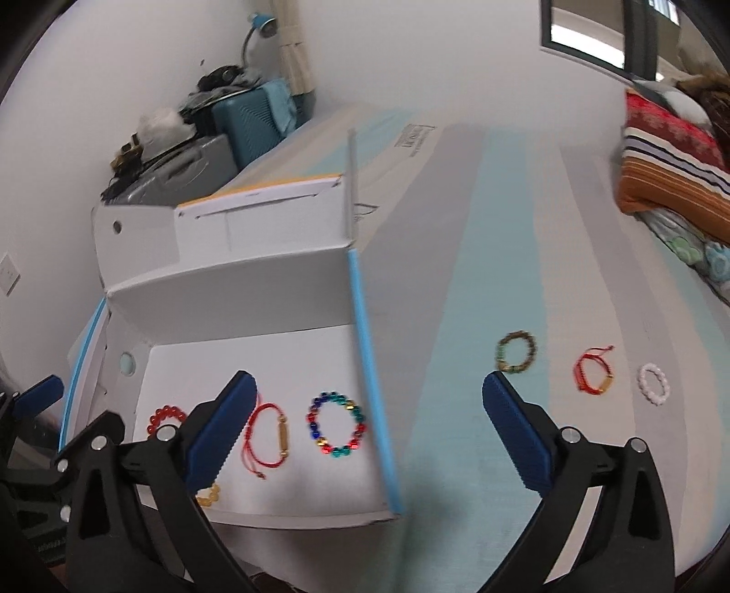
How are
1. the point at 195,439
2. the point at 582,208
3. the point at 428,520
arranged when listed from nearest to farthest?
the point at 195,439
the point at 428,520
the point at 582,208

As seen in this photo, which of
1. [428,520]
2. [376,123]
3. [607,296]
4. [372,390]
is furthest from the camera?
[376,123]

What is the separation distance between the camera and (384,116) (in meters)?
0.961

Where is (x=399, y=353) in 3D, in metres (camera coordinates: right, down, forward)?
(0.032, 0.066, 0.322)

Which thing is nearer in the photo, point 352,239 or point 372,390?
point 372,390

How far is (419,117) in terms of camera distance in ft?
3.062

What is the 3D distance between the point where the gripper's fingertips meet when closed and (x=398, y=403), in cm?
17.2

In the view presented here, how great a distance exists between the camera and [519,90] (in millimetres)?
744

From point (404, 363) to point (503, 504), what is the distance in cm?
19.5

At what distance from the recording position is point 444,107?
92.1 cm

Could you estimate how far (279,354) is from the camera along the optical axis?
0.324 metres

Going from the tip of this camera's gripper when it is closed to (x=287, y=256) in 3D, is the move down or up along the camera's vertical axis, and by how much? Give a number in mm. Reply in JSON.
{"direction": "up", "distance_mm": 77}

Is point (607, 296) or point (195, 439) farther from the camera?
point (607, 296)

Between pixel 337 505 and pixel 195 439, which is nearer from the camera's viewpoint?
pixel 195 439

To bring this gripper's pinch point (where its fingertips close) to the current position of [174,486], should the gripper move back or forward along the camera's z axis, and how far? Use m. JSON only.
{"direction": "back", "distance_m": 0.087}

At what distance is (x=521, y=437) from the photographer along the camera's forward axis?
0.075 metres

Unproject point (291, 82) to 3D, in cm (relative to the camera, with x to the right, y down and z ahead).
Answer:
(-33.4, -89.1, 87.8)

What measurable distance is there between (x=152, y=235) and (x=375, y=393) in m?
0.454

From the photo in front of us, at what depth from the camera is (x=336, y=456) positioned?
0.796 ft

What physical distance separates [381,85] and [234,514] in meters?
1.340

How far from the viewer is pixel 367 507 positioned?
0.208 meters

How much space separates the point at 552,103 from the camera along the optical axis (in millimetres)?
719

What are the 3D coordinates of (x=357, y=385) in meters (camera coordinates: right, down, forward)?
(-0.017, 0.095, 0.295)

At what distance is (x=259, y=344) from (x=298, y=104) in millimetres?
1175

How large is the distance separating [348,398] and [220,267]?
19.3cm

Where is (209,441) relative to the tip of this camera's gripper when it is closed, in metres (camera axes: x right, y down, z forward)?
(-0.052, 0.008, -0.061)

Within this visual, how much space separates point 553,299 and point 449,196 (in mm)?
334
